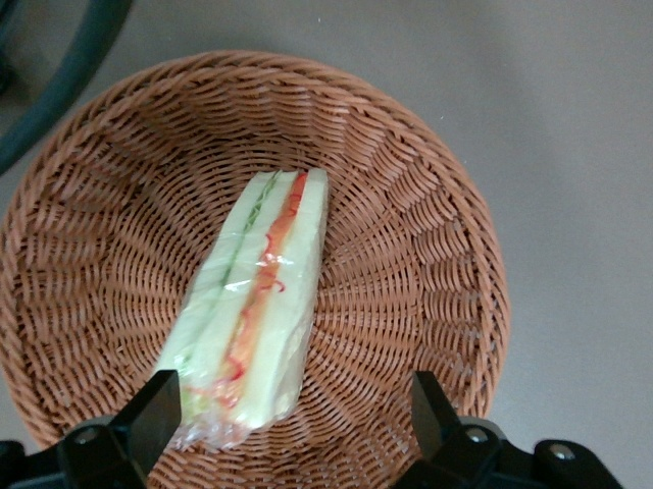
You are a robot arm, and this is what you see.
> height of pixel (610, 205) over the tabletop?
Roughly 0.0 cm.
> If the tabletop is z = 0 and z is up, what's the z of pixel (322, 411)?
Roughly 1.5 cm.
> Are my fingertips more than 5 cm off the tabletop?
Yes.
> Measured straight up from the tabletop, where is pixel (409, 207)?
Roughly 2.1 cm.
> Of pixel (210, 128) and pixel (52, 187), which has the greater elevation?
Pixel (52, 187).
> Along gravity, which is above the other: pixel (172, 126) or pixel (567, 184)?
Pixel (172, 126).
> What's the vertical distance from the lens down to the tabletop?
Roughly 26.9 cm.
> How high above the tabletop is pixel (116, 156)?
Roughly 3.3 cm.
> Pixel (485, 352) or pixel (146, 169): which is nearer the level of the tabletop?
Pixel (146, 169).
